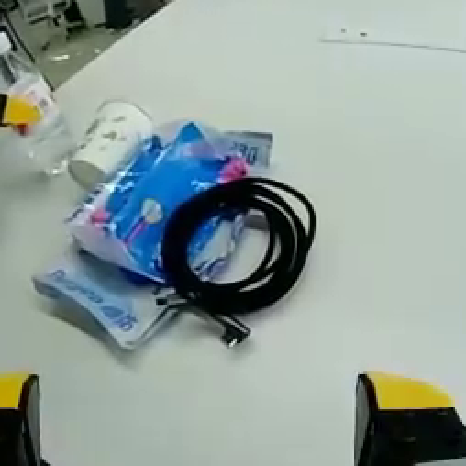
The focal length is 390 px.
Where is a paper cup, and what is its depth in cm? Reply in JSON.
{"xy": [122, 125], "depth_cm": 36.5}
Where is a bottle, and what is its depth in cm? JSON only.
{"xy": [48, 138], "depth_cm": 41.4}
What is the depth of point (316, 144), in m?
0.344
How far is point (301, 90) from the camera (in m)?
0.418
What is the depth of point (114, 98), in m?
0.559
